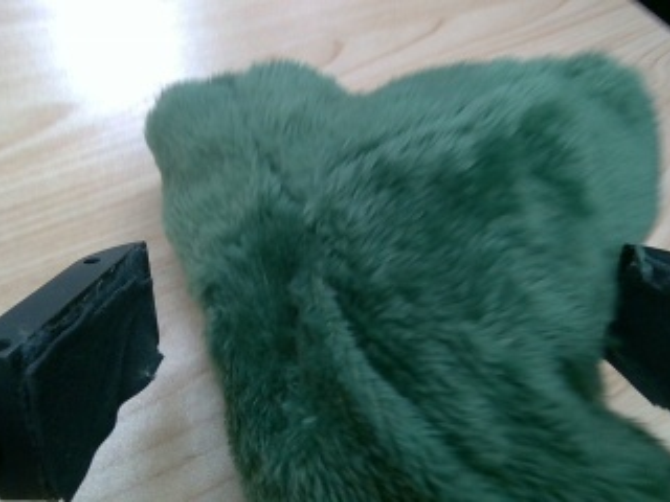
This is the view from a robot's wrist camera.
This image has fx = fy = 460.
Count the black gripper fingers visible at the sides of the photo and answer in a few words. Two gripper fingers
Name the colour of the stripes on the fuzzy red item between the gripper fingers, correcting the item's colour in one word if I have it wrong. Green
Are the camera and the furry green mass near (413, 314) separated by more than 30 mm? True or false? true
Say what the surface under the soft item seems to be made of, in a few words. Light wood or wood laminate
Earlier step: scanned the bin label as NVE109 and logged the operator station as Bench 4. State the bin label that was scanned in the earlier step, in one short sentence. The scanned bin label was NVE109.
